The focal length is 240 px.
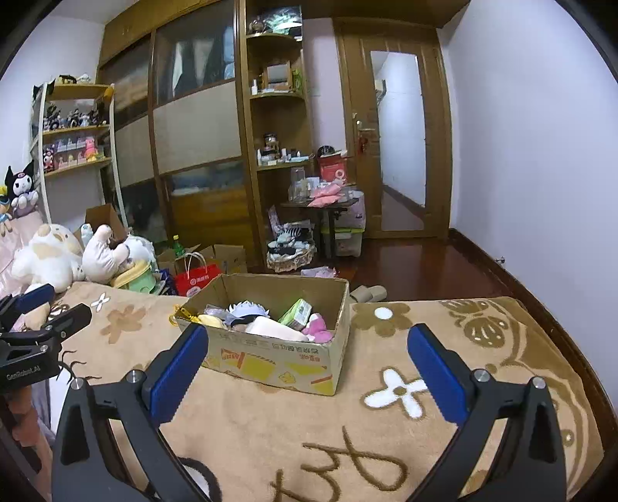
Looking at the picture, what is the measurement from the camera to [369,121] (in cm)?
161.2

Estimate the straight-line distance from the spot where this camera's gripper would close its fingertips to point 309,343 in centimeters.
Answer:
13.6

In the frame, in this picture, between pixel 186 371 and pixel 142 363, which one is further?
pixel 142 363

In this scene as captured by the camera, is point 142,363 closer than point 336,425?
No

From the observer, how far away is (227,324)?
0.398 metres

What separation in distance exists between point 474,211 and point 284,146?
1.493m

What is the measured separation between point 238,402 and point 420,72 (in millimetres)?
2285

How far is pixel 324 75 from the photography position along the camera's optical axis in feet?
4.858

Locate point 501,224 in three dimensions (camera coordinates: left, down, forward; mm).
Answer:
(-1252, -205, 1157)

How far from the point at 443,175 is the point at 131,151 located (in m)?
2.477

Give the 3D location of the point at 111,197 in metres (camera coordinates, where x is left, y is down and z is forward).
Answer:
(1.603, -0.484, 1.416)

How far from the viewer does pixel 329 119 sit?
5.342ft

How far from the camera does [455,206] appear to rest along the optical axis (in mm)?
1793

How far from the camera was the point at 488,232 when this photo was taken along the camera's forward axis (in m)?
1.338

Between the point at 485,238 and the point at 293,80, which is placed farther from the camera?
the point at 485,238

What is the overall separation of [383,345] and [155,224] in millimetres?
1868

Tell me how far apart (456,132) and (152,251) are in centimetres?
235.5

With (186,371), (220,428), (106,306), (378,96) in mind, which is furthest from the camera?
(378,96)

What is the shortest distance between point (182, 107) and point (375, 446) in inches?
67.44

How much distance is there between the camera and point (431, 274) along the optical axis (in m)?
1.438

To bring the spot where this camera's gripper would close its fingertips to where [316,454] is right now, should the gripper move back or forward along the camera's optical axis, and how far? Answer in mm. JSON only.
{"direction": "forward", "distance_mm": 81}

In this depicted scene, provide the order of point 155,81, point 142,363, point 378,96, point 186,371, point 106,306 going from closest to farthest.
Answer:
point 186,371 → point 142,363 → point 106,306 → point 155,81 → point 378,96

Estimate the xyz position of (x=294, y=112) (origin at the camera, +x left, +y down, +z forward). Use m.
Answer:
(0.089, -0.922, 1.334)

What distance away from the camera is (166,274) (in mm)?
1052

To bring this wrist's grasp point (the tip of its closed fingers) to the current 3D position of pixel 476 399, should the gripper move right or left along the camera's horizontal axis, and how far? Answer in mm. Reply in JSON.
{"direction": "right", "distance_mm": 53}

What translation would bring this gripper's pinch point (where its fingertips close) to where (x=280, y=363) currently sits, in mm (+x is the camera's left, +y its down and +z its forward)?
(37, 100, 153)

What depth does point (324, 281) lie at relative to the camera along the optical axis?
1.247 feet
